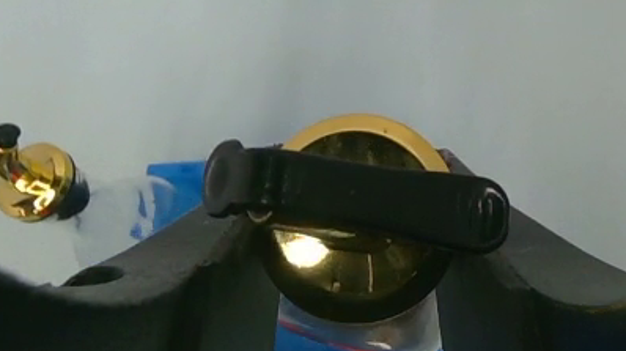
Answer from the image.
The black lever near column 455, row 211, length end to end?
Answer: The longest visible dimension of the black lever near column 455, row 211 is 0.045 m.
